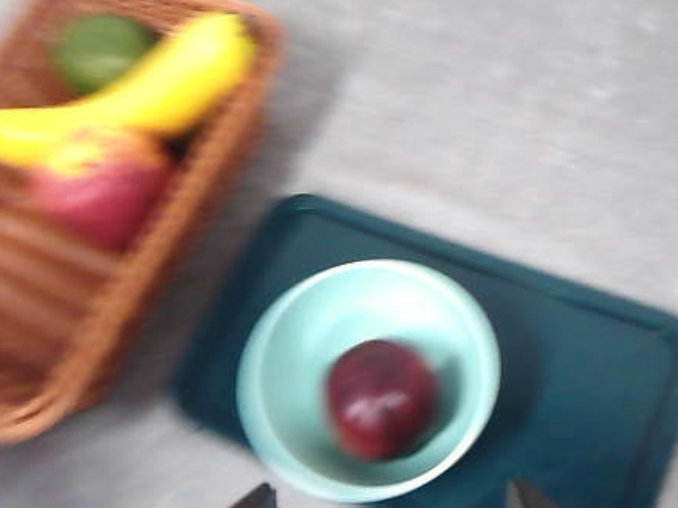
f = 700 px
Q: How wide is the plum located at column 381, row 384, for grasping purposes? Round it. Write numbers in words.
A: Five centimetres
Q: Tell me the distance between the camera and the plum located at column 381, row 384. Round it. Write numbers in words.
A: Thirty-three centimetres
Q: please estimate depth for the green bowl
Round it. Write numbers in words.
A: Thirty-eight centimetres
